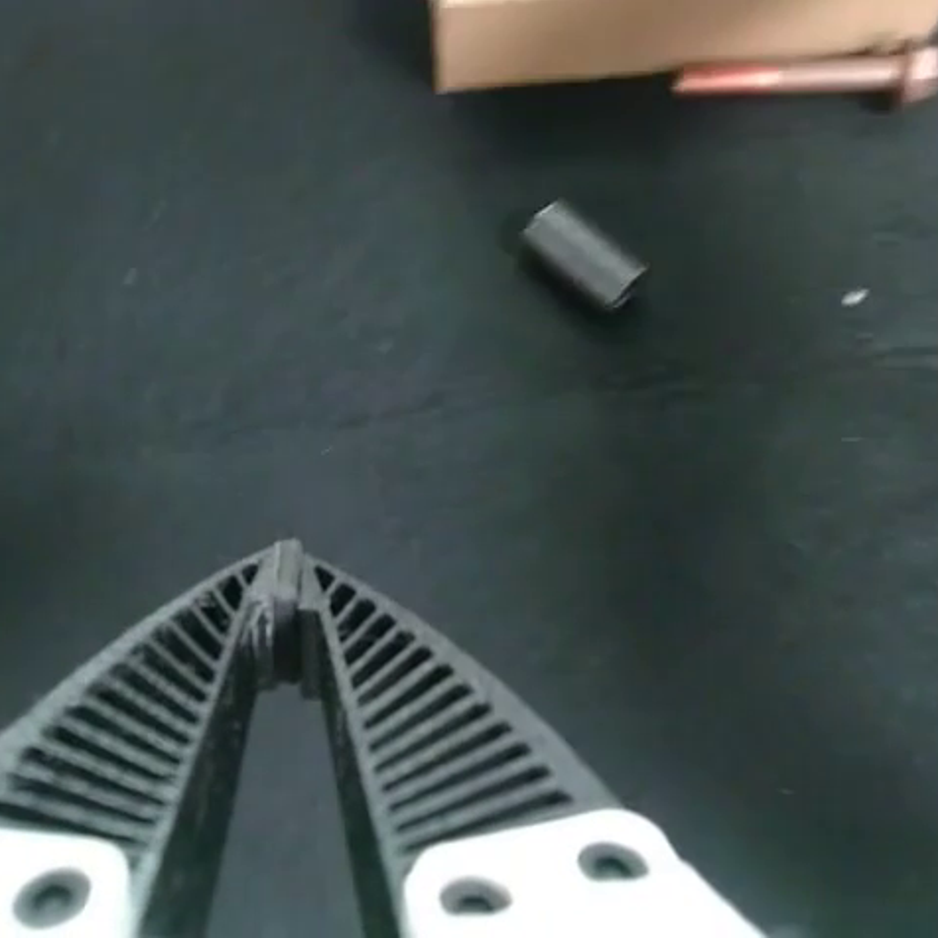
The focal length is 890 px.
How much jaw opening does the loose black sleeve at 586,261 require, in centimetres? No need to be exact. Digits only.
2
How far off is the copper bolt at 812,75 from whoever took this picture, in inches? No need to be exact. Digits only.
11
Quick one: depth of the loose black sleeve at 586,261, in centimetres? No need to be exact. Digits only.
26
